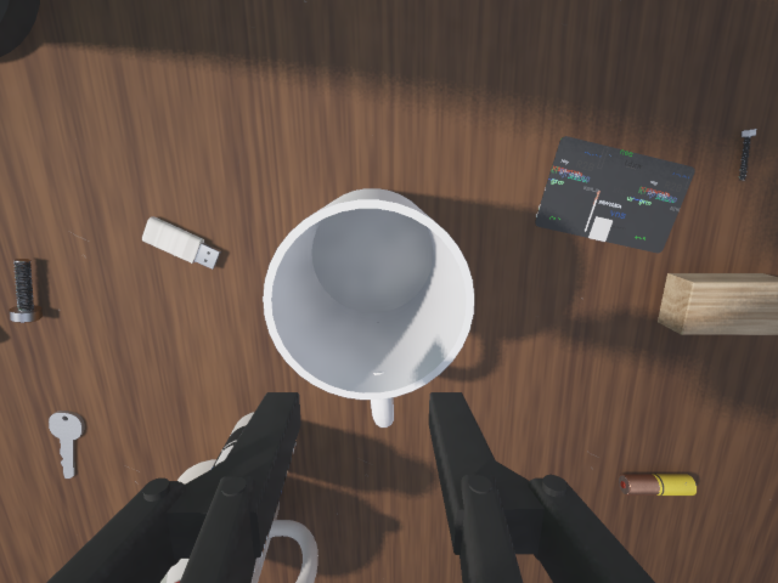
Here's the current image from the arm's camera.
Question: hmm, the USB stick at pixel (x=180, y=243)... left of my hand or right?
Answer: Should be left.

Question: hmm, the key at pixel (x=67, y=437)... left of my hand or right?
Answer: Should be left.

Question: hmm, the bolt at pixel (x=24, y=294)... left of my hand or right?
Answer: Should be left.

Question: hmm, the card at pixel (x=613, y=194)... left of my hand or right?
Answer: Should be right.

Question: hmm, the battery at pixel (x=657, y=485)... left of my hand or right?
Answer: Should be right.

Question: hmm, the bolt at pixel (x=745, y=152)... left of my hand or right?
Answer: Should be right.

